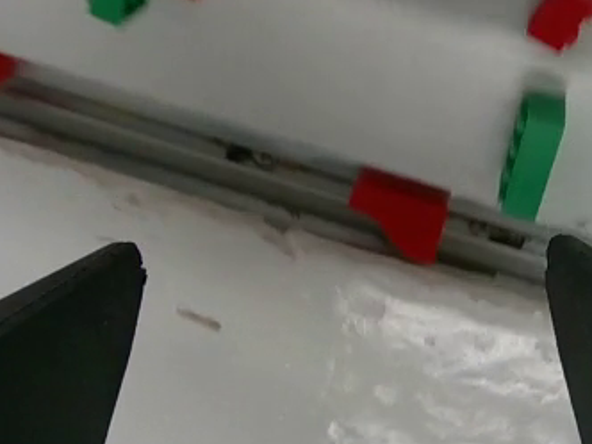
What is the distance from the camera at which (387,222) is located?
0.223 meters

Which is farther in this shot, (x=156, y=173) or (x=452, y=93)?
(x=156, y=173)

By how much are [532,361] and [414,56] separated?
4.58 inches

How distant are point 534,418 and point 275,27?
0.548 ft

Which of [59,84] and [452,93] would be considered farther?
[59,84]

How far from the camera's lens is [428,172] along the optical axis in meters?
0.207

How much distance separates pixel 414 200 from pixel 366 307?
1.88 inches

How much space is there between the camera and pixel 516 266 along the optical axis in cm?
22.6

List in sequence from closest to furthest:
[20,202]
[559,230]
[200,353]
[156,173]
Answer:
[559,230] < [156,173] < [20,202] < [200,353]

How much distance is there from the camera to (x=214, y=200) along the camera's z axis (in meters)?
0.242

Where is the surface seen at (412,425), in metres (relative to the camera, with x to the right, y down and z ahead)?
(0.046, 0.079, 0.277)

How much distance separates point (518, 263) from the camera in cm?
22.5

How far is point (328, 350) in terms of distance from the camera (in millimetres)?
265

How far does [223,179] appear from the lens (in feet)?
0.791

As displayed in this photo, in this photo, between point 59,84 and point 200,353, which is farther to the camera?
point 200,353

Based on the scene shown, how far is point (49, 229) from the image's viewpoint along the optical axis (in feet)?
0.888

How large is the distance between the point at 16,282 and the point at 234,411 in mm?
103

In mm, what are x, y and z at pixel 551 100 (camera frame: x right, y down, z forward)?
(66, -31, 175)

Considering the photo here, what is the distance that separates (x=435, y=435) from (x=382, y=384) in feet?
0.107

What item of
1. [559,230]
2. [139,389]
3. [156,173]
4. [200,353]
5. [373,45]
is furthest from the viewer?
[139,389]

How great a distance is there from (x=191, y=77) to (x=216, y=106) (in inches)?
0.44

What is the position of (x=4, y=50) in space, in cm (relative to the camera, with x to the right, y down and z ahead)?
(-9.2, -5.5, 22.9)

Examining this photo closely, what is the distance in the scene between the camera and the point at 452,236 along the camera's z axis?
228 millimetres
